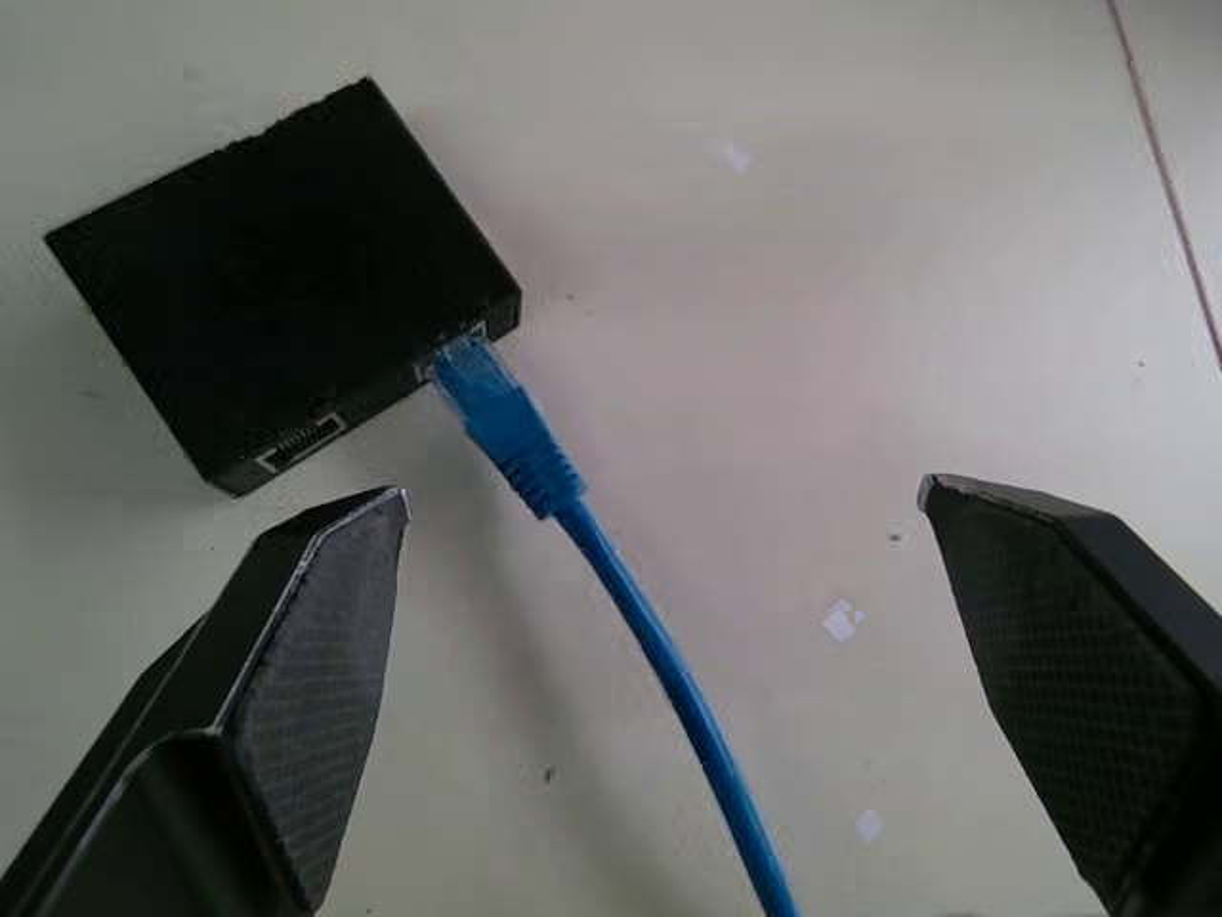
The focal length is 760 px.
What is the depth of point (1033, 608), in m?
0.077
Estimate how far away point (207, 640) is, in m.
0.065
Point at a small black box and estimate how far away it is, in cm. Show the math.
Pixel: (273, 285)
Endpoints: (134, 372), (442, 180)
Size in the image = sqrt((442 - 134)**2 + (372 - 180)**2) = 363 px
Actual size ~ 6.0 cm
Depth = focal length * actual size / size in the image = 760 * 6.0 / 363 = 12.6 cm
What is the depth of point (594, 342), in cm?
14.8
